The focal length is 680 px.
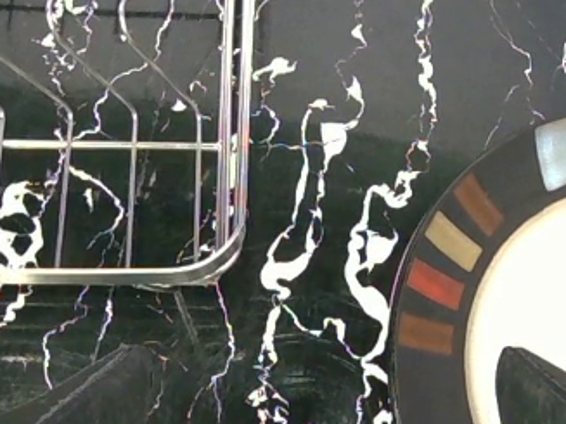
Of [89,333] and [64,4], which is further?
[64,4]

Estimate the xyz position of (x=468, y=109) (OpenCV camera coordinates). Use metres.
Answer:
(0.097, -0.053, 0.356)

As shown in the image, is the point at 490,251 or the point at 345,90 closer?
the point at 490,251

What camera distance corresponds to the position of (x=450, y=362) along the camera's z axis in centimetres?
25.0

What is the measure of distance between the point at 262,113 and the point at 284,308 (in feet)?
0.335

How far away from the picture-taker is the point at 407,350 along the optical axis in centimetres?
24.4

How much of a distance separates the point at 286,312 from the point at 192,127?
0.106 meters

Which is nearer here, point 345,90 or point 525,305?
point 525,305

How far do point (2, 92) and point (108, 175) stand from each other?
7.0 centimetres

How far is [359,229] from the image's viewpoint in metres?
0.333

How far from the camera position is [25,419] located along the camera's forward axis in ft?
0.332

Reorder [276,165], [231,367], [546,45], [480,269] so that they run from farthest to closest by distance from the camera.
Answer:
[546,45]
[276,165]
[231,367]
[480,269]

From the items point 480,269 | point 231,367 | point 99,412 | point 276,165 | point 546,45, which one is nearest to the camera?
point 99,412

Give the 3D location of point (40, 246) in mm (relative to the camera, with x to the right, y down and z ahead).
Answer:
(-115, 17, 329)

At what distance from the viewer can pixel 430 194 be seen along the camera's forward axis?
34.0cm

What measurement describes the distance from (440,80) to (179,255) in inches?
6.45

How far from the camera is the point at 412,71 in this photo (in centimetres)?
36.3

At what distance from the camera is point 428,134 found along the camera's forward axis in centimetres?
35.1

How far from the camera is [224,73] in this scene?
360 mm

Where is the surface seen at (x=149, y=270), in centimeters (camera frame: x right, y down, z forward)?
(-6.1, 2.8, 31.8)

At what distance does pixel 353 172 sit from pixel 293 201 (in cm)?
3.4

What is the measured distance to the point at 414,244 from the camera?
25.8cm

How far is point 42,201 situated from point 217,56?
115 millimetres
